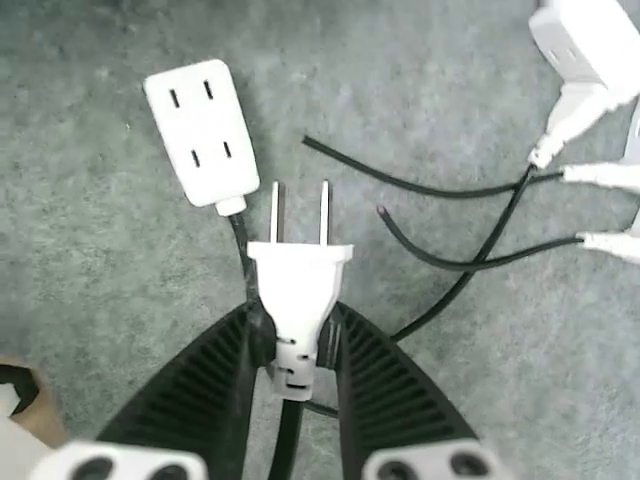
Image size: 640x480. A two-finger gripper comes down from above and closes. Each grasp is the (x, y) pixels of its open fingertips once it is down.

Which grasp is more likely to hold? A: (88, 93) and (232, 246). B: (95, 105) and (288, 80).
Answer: B

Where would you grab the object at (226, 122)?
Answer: [[144, 161], [275, 125]]

